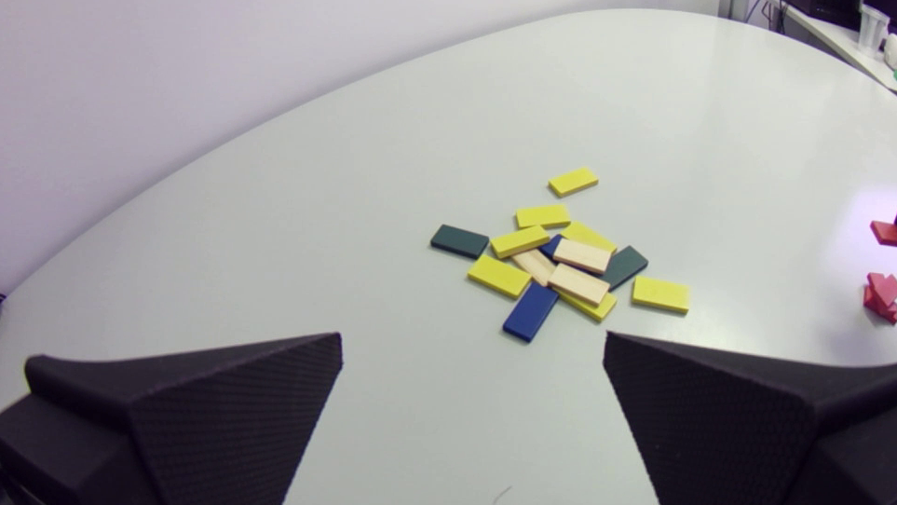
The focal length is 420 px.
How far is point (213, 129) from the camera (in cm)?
52.4
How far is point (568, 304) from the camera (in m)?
0.283
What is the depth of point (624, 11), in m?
0.764
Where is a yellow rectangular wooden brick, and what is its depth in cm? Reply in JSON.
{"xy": [523, 239], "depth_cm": 31.8}
